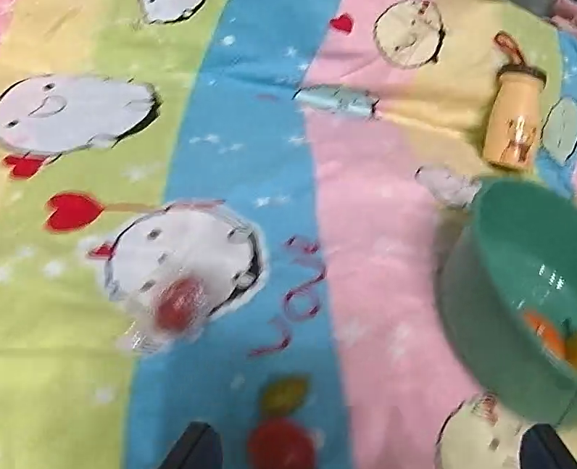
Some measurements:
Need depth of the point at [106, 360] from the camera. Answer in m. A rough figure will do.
Around 0.22 meters

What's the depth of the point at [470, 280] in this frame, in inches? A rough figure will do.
Around 10 inches

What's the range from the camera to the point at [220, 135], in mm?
Around 392 millimeters

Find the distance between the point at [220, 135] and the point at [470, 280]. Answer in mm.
Around 249 millimeters

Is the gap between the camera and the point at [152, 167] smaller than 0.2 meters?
Nope

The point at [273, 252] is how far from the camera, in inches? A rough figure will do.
Around 12 inches

